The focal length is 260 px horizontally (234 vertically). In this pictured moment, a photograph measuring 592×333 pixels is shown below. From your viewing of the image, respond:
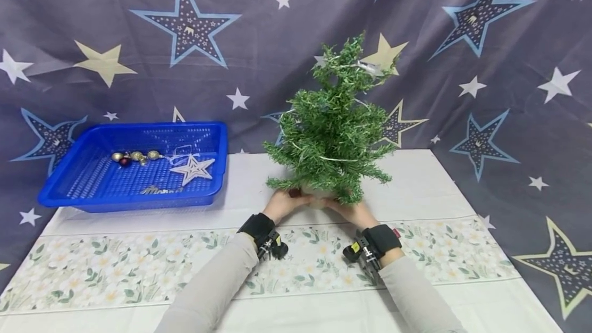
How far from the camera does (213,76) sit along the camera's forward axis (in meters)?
0.60

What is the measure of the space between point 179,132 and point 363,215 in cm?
53.6

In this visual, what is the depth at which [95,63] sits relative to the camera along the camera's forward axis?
53.2cm

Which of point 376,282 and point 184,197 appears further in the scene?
point 184,197

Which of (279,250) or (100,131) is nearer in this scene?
(279,250)

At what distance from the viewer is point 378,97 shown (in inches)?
24.08

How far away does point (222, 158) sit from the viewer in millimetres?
612

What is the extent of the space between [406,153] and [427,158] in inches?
2.41

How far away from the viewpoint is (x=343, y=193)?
52.0 cm

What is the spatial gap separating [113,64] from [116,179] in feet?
1.04

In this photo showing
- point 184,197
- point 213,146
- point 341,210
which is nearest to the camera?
point 341,210

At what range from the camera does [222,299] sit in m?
0.42

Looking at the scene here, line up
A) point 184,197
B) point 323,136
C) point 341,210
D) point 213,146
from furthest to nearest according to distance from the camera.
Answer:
point 213,146
point 184,197
point 341,210
point 323,136

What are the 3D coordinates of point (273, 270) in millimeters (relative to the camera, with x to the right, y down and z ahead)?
(-45, 232, 535)

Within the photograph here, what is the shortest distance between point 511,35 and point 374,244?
0.56 m

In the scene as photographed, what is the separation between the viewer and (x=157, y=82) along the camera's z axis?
614mm

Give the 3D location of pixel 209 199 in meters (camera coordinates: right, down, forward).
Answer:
(-0.210, 0.089, 0.635)

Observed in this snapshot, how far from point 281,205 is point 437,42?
49.3cm

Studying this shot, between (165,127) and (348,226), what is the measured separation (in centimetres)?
55.7

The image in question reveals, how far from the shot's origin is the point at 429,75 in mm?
610

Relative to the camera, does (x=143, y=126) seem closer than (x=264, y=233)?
No

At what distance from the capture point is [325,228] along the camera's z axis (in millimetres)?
608

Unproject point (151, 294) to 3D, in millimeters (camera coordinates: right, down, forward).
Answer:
(-268, 265, 494)
